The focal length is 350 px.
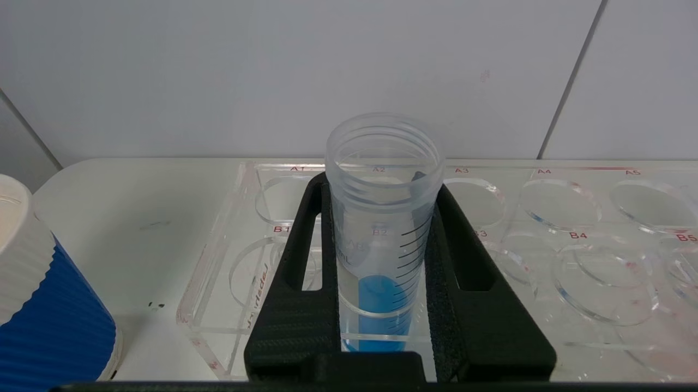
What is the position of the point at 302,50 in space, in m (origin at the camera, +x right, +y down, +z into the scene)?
(-0.027, -0.090, 0.221)

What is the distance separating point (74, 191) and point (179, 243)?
113mm

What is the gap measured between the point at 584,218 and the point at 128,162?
0.35 meters

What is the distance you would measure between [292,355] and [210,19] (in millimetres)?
212

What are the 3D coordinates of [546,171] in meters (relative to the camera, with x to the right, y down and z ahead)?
(0.150, -0.017, 0.261)

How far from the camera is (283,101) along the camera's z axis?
0.25 metres

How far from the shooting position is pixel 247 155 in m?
0.29

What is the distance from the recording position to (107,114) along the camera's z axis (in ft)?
0.89

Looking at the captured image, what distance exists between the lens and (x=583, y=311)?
0.631 ft

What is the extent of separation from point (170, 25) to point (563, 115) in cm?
26.5

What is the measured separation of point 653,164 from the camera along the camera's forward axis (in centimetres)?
26.1

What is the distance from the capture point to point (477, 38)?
20.9 centimetres

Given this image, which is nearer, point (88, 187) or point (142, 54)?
point (142, 54)

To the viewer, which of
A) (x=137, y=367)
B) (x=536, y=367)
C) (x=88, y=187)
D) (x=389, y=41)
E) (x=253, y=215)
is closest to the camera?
(x=536, y=367)

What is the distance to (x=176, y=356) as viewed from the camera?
0.18 meters

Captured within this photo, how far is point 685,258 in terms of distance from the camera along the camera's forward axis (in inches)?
8.33

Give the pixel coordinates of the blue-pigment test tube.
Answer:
[381, 218]

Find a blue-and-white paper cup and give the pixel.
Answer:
[49, 305]

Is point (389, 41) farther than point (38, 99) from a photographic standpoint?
No
